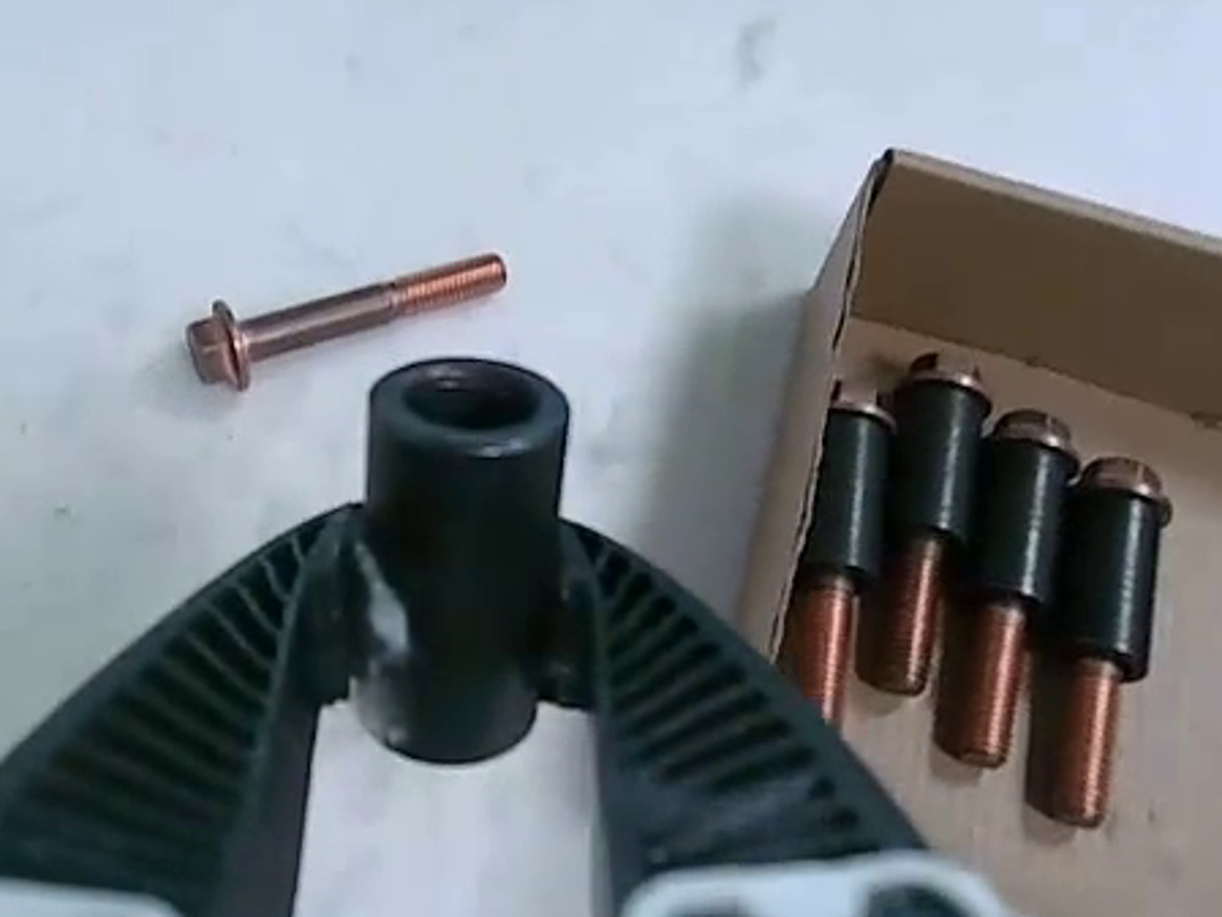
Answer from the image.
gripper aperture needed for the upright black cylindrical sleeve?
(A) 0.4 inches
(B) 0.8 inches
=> B
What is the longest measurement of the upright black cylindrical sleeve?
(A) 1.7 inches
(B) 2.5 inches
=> A
